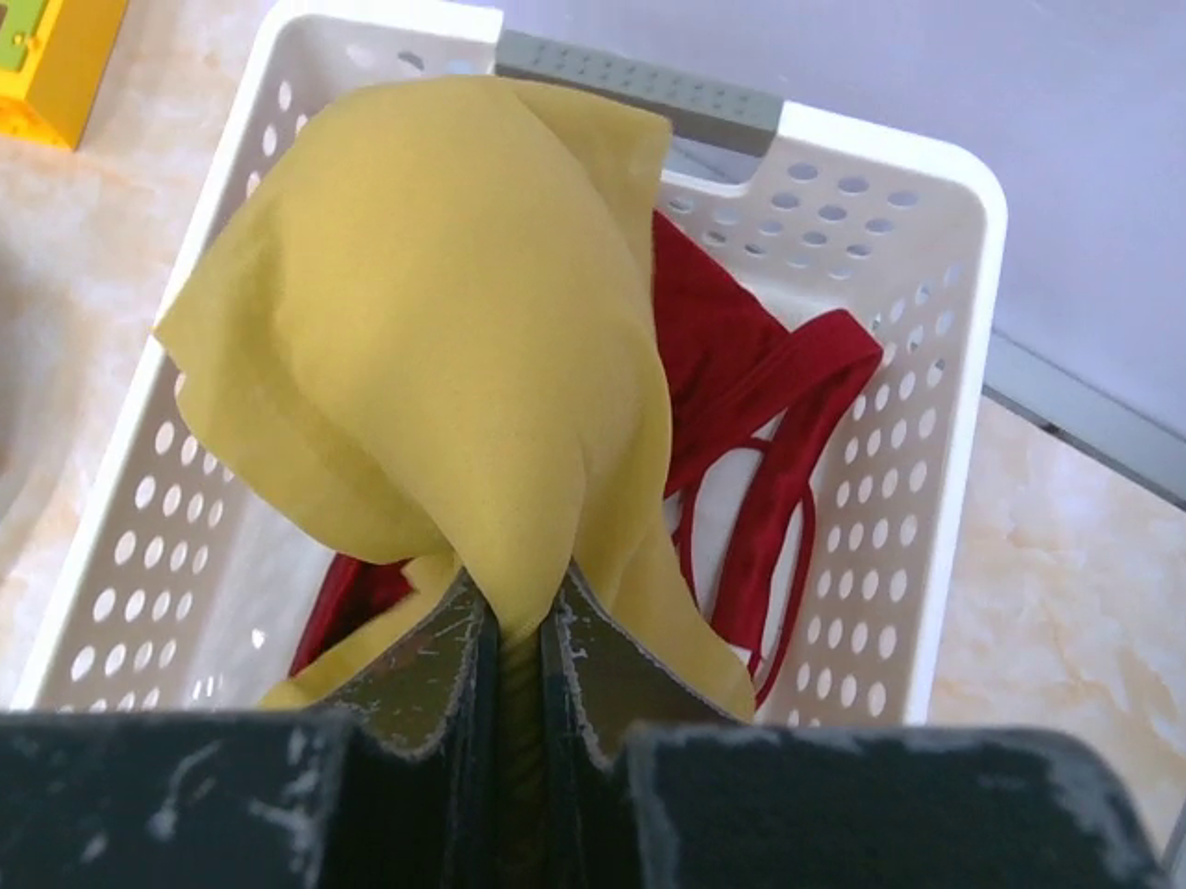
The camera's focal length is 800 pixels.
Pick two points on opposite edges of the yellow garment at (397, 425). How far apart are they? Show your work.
Real size: about 7.9 cm
Edges: (217, 453), (664, 386)
Size in pixels = sqrt((664 - 217)^2 + (453 - 386)^2) = 452 px
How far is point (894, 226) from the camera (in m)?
0.239
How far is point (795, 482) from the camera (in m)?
0.271
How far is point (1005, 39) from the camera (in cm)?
20.8
